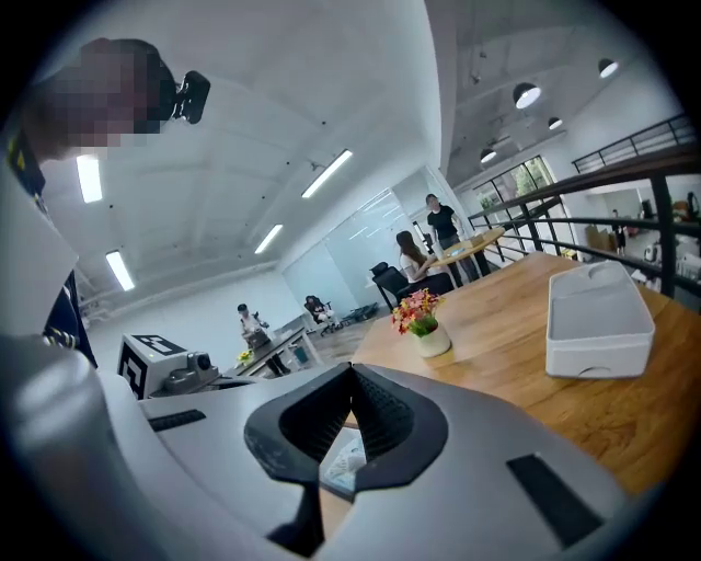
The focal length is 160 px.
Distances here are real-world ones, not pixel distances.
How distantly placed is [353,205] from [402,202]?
3.653 feet

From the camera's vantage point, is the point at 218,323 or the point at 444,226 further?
the point at 218,323

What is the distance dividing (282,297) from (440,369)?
521.5 cm

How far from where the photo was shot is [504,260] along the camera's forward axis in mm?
2039

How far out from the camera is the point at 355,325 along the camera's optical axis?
3.816 meters

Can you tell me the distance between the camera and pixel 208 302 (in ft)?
11.577

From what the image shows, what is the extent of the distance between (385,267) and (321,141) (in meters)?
2.651

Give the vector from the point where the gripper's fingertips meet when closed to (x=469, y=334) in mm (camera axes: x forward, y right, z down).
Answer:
(322, 361, 111)

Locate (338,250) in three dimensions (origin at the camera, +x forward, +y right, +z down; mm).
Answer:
(4117, -339, -761)

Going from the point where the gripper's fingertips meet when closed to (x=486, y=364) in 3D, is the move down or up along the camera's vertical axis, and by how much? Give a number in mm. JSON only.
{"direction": "down", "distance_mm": 142}

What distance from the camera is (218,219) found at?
10.045 ft

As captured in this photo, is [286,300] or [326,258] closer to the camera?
[326,258]

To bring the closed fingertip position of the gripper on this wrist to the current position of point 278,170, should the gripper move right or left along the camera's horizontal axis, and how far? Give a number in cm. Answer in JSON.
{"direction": "left", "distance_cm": 145.8}

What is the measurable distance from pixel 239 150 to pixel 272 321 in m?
4.187

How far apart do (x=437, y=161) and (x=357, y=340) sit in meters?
3.683

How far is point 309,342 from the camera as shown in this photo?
238.9 centimetres

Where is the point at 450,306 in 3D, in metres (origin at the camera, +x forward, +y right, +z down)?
(0.657, 0.429, 0.113)

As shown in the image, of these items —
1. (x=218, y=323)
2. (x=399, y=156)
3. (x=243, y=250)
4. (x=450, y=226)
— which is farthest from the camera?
(x=243, y=250)

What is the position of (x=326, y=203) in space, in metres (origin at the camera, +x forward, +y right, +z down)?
(3.861, -0.632, -1.919)

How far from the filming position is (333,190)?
3.663m

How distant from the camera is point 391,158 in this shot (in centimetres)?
291.0

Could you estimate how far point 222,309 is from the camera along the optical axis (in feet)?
12.228

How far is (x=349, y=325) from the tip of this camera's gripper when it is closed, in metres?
4.070

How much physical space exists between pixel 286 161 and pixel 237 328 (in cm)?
414.1

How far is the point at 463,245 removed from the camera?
1.545 meters

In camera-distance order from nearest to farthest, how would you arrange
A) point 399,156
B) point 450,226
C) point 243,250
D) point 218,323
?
point 450,226, point 399,156, point 218,323, point 243,250

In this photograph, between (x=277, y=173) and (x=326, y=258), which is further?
(x=326, y=258)
